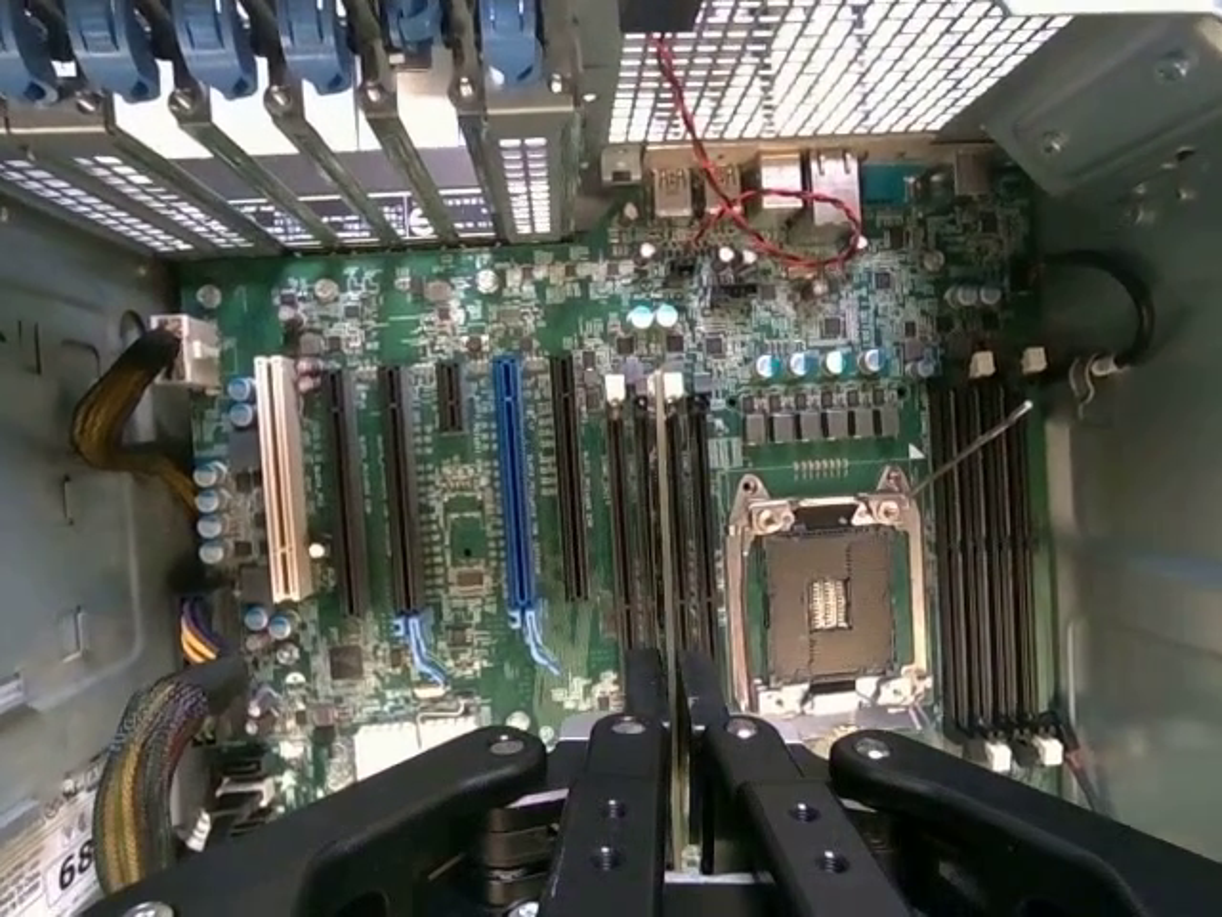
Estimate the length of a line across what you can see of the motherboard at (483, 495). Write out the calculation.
True size: about 27.8 cm
Opposite edges: (200, 529), (937, 443)
Size in the image = sqrt((937 - 200)^2 + (529 - 443)^2) = 742 px
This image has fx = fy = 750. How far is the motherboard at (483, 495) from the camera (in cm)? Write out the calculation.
Depth = focal length * true size / size in the image = 750 * 27.8 / 742 = 28.1 cm
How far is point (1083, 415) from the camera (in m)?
0.279
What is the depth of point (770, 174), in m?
0.258
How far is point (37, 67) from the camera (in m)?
0.153
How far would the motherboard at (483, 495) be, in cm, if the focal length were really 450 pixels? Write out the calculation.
Depth = focal length * true size / size in the image = 450 * 27.8 / 742 = 16.9 cm
